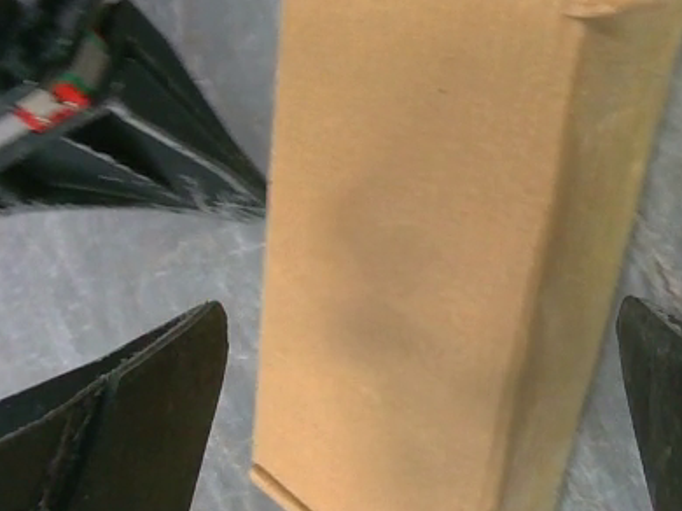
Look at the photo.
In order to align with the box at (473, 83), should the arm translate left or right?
right
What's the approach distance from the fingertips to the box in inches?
1.6 inches
